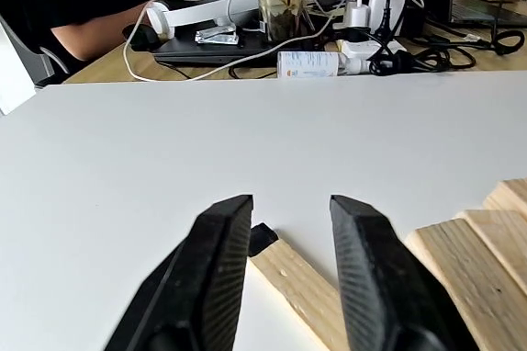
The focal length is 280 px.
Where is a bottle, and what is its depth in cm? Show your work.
Pixel: (274, 5)
Edges: (259, 5), (299, 5)
Size in pixels = 299 - 259 = 40 px
Real size ≈ 6.5 cm
Distance = focal length * real size / size in pixels = 280 * 6.5 / 40 = 45.5 cm
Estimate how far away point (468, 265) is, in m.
0.147
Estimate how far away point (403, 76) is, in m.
0.403
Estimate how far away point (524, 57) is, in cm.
48.3
